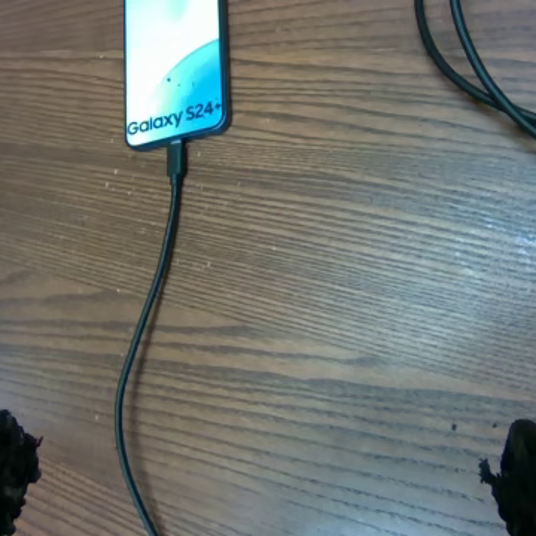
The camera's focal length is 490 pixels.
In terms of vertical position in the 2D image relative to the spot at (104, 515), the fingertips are further up.
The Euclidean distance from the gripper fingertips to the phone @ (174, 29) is 11.4 in.
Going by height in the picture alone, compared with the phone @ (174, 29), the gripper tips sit lower.
